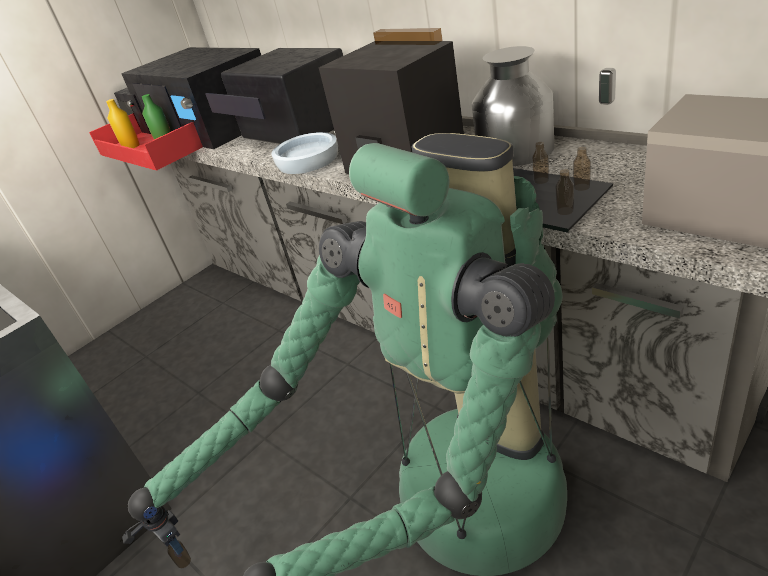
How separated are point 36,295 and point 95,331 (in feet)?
1.246

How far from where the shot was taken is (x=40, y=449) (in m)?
1.763

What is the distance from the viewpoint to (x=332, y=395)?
2515 millimetres

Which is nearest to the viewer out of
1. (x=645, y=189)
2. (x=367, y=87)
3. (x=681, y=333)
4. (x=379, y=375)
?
(x=645, y=189)

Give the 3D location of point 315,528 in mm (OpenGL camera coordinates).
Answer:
(-236, -827, -2006)

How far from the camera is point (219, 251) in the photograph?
11.152 ft

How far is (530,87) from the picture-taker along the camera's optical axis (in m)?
1.808

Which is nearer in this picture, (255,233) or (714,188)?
(714,188)

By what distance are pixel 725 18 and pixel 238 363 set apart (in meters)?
2.321

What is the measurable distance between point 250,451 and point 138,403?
2.376 ft

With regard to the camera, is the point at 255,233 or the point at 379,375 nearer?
the point at 379,375

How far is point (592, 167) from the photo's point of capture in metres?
1.794

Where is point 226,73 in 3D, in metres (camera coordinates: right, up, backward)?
(-0.669, 0.911, -2.479)

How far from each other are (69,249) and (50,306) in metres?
0.311

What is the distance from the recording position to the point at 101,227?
310.5 cm

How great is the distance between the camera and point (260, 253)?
120.45 inches

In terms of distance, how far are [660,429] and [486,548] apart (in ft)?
2.256

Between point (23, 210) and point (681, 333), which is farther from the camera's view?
point (23, 210)

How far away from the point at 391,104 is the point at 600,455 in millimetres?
1373

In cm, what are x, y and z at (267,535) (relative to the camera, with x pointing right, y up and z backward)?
(-40.3, -85.7, -202.1)

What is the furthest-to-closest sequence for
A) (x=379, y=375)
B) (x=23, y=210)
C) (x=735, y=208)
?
(x=23, y=210) → (x=379, y=375) → (x=735, y=208)

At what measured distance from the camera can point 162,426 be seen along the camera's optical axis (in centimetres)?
256.5

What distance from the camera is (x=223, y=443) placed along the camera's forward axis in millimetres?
1714
